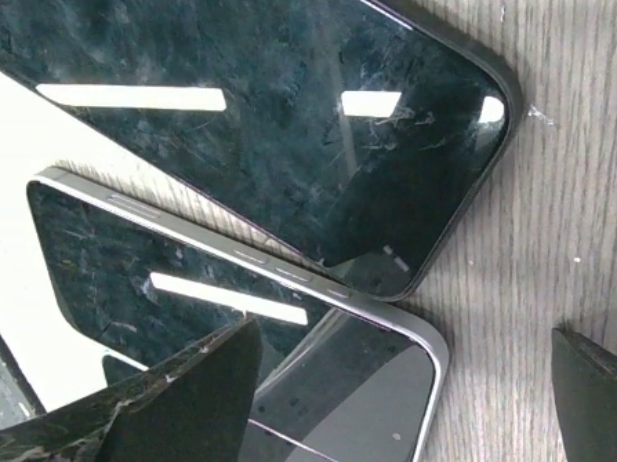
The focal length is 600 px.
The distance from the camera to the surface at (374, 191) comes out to 13.9 centimeters.
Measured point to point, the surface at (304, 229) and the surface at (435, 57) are 5.9 centimeters apart.
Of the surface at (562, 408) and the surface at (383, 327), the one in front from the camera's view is the surface at (562, 408).
